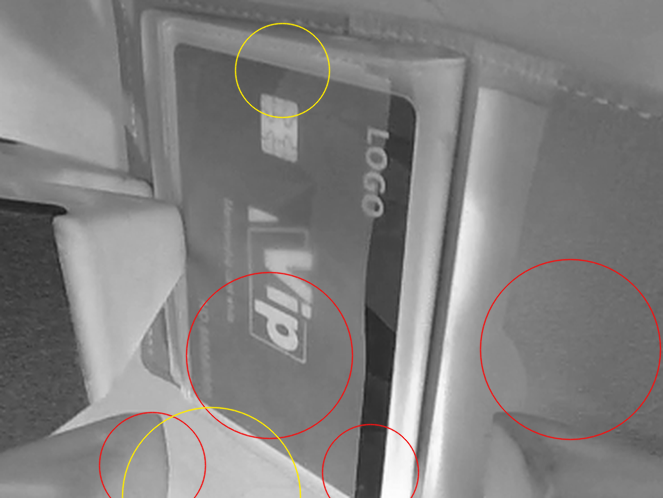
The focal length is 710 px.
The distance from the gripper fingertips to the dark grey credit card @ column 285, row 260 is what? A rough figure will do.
It measures 45 mm.
